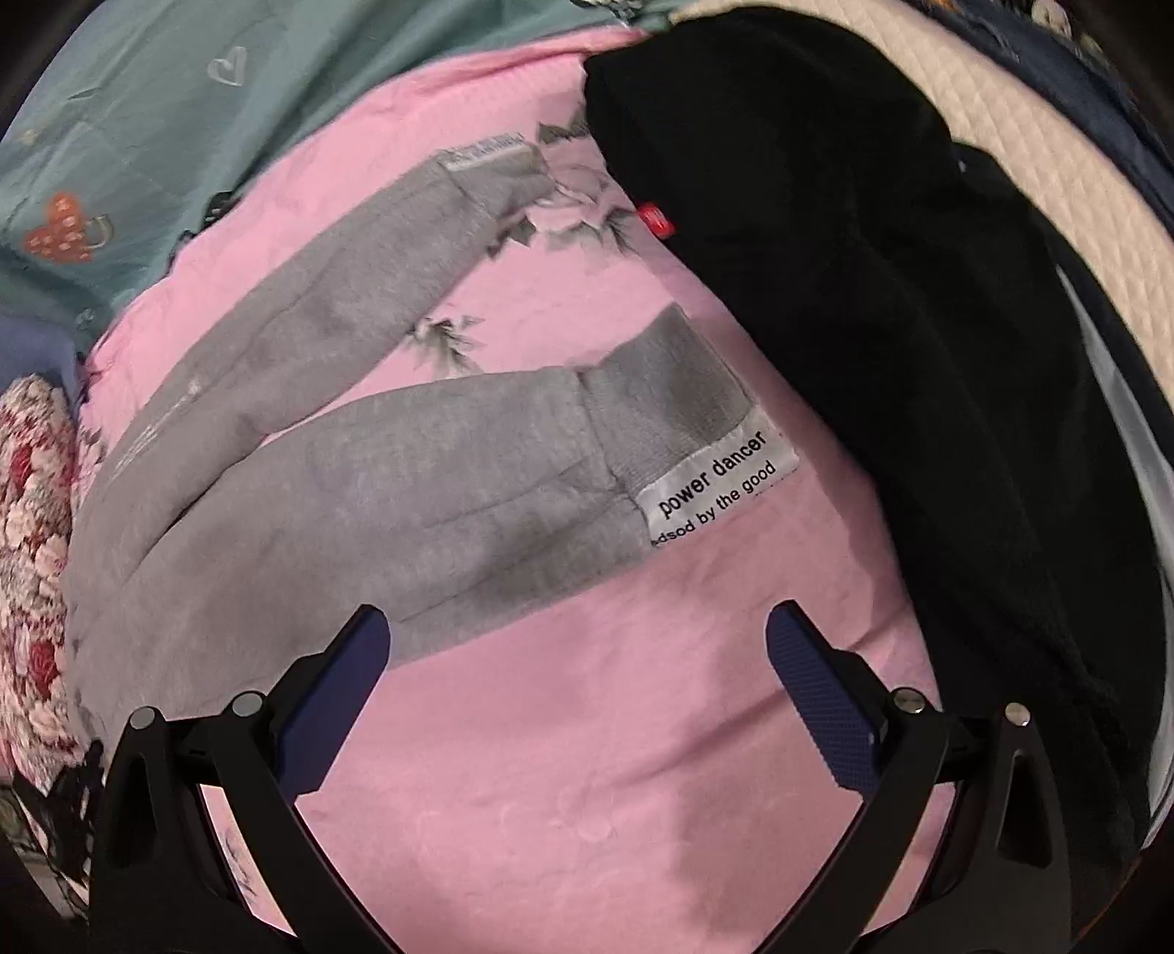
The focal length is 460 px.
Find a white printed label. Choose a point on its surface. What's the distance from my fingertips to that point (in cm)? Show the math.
Where the fingertips would meet: at (584, 606), depth ≈ 12.9 cm
White printed label: at (723, 475), depth ≈ 18.4 cm
Forward = object depth - fingertip depth = 18.4 - 12.9 = 5.5 cm
Right of the fingertips ≈ 5.9 cm
Down from the fingertips ≈ -3.9 cm
Distance = sqrt(forward^2 + right^2 + down^2) = sqrt(5.5^2 + 5.9^2 + (-3.9)^2) = 9.0 cm
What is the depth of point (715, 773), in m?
0.149
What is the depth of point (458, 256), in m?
0.252
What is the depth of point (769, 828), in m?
0.135
